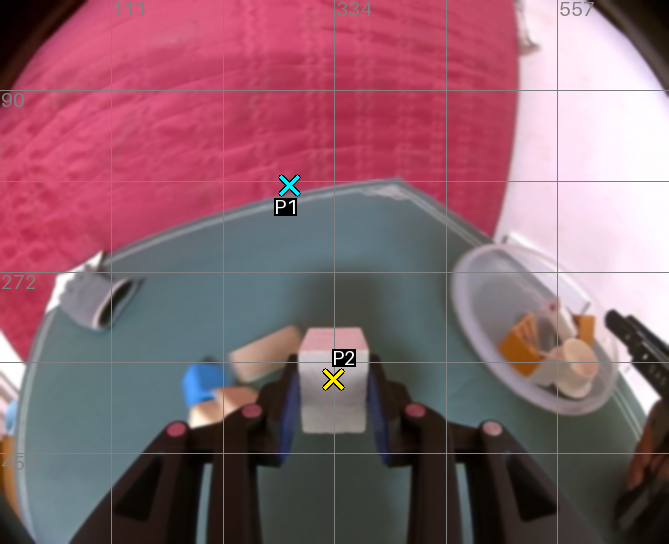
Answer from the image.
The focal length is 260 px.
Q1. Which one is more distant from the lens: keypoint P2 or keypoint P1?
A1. keypoint P1

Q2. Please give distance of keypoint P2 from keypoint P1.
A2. around 17.2 inches

